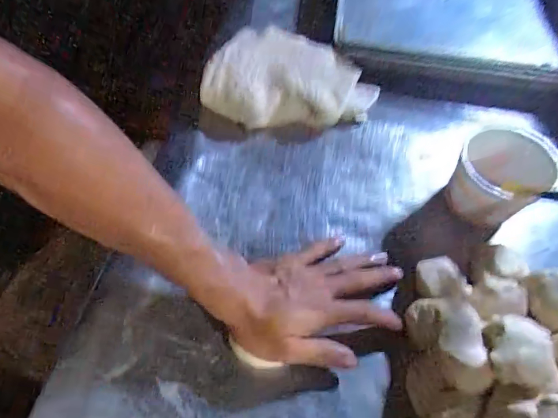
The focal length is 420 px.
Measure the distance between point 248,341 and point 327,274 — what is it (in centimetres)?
10.4

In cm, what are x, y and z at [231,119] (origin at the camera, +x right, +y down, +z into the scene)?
(-6.3, -11.7, 54.0)

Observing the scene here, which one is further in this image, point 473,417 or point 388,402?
point 388,402

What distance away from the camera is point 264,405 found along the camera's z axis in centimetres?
37.3

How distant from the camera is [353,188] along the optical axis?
0.52 meters

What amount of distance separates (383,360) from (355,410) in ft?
0.17

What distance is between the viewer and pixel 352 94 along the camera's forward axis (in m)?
0.55

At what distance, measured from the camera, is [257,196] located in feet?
1.62

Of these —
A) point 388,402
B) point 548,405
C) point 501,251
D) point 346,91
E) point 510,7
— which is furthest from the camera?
point 510,7

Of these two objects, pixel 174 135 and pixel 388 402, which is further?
pixel 174 135

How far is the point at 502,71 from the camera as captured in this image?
0.56 meters

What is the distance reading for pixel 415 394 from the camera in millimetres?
378

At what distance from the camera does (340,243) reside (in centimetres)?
46.4

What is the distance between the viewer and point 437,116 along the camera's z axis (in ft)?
1.88

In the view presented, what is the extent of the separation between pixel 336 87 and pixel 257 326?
33.7cm

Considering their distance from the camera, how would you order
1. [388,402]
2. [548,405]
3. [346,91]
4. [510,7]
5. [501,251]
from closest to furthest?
[548,405] < [388,402] < [501,251] < [346,91] < [510,7]

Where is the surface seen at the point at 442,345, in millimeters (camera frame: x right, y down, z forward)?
(136, 114, 363)

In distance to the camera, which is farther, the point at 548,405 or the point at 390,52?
the point at 390,52

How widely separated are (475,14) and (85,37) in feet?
1.74

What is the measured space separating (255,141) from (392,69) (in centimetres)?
20.9

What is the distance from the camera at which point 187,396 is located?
14.49 inches

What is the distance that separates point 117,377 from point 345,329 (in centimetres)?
21.7

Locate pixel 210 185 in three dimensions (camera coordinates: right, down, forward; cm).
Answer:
(-8.4, -2.9, 50.7)
